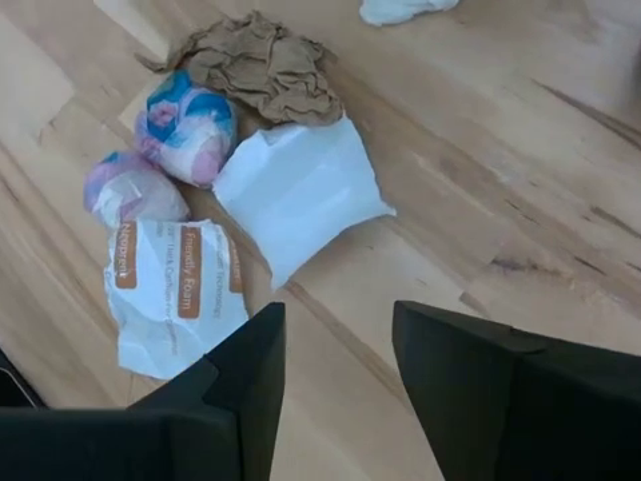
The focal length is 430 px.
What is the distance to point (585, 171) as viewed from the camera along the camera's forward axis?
0.681 ft

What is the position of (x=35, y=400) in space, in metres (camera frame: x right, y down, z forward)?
(-0.151, 0.085, 0.218)

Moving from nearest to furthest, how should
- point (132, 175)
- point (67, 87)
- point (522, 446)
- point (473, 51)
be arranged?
point (522, 446) < point (132, 175) < point (473, 51) < point (67, 87)

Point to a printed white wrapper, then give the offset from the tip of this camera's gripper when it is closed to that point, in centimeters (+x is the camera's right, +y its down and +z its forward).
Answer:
(175, 290), offset (-7.3, 0.4, 8.9)

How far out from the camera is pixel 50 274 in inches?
9.30

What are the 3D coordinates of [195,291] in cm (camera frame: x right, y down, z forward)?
(-5.9, 2.4, 20.1)

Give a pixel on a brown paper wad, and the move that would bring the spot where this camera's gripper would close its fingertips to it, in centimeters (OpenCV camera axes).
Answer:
[263, 66], offset (-3.5, -11.2, 11.9)

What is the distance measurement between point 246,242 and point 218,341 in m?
0.052

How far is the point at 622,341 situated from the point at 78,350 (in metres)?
0.266

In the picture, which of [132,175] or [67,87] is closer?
[132,175]

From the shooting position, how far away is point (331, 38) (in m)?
0.238

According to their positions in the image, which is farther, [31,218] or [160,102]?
[31,218]

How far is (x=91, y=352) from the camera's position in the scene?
0.737ft

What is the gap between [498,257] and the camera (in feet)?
0.676

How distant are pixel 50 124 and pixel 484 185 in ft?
0.826

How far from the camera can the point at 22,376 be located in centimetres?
22.8

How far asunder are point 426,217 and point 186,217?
119 millimetres

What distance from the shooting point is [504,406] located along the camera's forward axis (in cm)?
5.9

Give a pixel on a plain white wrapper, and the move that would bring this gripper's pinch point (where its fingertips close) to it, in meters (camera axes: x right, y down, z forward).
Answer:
(299,191), offset (-0.016, -0.044, 0.106)

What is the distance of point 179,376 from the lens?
0.069 metres
